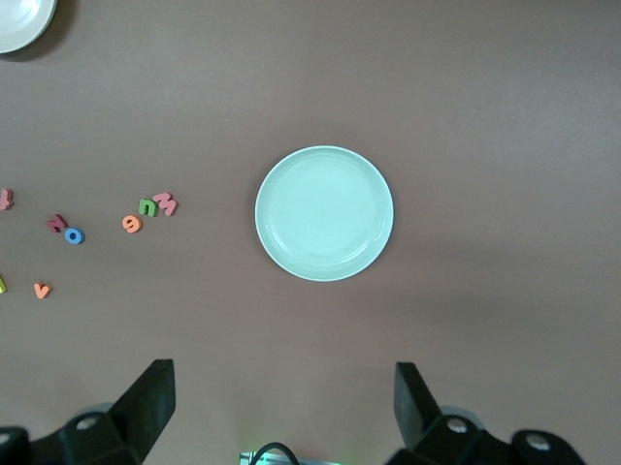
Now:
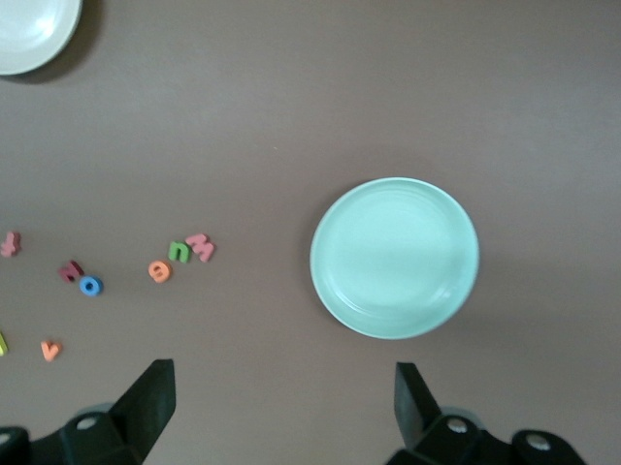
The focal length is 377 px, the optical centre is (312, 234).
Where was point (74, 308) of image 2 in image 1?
[60, 254]
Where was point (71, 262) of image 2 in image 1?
[57, 215]
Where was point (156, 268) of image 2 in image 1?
[129, 221]
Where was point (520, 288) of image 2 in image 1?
[432, 241]
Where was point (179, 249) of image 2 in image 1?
[147, 205]
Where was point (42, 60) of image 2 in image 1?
[25, 41]
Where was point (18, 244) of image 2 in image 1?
[12, 200]
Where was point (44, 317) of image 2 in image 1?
[35, 262]
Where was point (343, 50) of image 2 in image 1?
[281, 37]
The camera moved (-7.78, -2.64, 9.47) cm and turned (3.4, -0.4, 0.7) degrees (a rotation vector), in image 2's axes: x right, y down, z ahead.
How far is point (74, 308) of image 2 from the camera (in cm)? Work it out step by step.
Same point in image 1: (60, 254)
Lens distortion: small
Corrected for the turn = (60, 254) rotated by (-3.4, 0.4, -0.7) degrees = (63, 279)
Disparity in y = 279 - 308 = -29 px
Pixels from centre = 279 - 234 = 45 px
Depth = (focal length × move down - pixels from centre × move ahead) / disparity = (377 × (-2.64) - 45 × 9.47) / (-29) = (-995.28 - 426.15) / (-29) = -1421.43 / (-29) = 49.0 cm
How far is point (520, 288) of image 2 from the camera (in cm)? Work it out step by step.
Same point in image 1: (432, 241)
Lens distortion: small
Corrected for the turn = (432, 241) rotated by (-3.4, 0.4, -0.7) degrees = (435, 262)
Disparity in x = 435 - 520 = -85 px
Pixels from centre = 435 - 312 = 123 px
Depth = (focal length × move right - pixels from centre × move ahead) / disparity = (377 × (-7.78) - 123 × 9.47) / (-85) = (-2933.06 - 1164.81) / (-85) = -4097.87 / (-85) = 48.2 cm
